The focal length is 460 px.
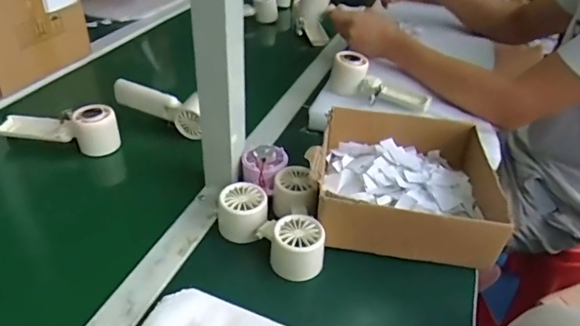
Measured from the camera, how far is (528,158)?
86.6cm

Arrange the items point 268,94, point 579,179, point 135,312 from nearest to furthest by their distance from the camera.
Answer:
point 135,312
point 579,179
point 268,94

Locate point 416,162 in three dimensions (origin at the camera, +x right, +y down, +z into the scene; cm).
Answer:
(16.2, -0.1, 58.4)

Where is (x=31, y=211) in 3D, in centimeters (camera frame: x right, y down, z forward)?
(-46.3, 8.6, 81.6)

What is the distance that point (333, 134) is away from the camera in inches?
25.17

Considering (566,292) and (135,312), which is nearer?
(135,312)

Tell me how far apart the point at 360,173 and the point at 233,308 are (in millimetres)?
230

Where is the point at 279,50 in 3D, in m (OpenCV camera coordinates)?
(-0.023, -0.255, 1.029)

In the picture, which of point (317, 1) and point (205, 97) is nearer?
point (205, 97)

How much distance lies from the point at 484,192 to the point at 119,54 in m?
0.893

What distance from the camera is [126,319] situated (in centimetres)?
42.8

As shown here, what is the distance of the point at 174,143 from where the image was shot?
32.44 inches

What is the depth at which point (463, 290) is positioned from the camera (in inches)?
20.27

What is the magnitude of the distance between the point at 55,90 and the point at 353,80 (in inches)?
21.15

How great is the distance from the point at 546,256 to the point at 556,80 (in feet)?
1.296

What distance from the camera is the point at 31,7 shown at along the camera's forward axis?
2.391 feet

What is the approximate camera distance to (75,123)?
24.13 inches

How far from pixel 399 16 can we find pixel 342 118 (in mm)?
440

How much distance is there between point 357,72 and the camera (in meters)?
0.706

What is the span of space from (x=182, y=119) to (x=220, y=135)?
16.3 cm

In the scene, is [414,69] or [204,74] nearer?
[204,74]

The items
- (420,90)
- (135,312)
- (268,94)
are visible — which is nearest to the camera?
(135,312)

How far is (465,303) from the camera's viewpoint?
1.716ft
